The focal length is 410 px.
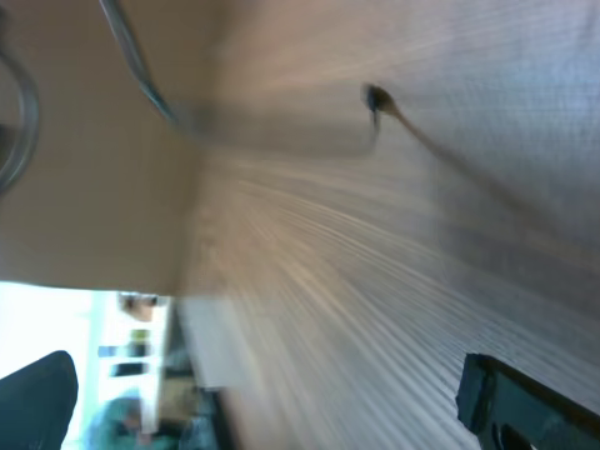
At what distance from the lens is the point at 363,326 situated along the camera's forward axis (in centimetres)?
22.7

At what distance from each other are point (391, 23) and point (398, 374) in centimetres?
18.7

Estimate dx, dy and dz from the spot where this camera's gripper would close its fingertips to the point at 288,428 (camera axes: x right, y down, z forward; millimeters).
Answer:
(-3, 118, 209)

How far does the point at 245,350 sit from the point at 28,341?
2318mm

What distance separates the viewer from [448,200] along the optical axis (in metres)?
0.179

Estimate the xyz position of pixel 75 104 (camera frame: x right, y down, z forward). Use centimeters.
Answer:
(-40.4, -21.7, 70.1)

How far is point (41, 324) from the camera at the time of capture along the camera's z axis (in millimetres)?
2156

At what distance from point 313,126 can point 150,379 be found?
2.234 metres

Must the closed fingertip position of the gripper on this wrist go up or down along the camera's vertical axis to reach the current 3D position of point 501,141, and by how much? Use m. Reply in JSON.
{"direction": "up", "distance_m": 0.066}

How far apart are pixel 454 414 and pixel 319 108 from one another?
220mm

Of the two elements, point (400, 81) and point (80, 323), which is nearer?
point (400, 81)

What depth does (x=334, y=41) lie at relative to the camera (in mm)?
291

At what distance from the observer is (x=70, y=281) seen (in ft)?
2.513

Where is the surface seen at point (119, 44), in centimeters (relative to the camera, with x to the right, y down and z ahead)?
(-32.5, -32.5, 70.4)

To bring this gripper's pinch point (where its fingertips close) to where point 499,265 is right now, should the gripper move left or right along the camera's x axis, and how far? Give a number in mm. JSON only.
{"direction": "right", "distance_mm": 79}

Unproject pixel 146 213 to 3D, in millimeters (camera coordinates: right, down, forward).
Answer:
(-304, -23, 785)

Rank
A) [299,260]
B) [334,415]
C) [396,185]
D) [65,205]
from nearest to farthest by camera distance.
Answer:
[396,185] → [334,415] → [299,260] → [65,205]

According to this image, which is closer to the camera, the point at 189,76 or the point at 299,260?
the point at 299,260

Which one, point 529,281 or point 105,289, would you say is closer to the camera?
point 529,281

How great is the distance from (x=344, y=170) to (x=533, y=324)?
0.150m

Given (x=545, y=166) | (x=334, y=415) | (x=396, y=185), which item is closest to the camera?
(x=545, y=166)

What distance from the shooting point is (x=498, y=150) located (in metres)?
0.157

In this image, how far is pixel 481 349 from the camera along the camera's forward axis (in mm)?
156

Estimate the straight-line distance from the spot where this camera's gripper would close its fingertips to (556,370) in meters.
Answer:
0.094

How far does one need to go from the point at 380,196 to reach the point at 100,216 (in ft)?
2.244

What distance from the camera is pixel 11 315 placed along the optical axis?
82.42 inches

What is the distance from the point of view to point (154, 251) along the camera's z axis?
2.657ft
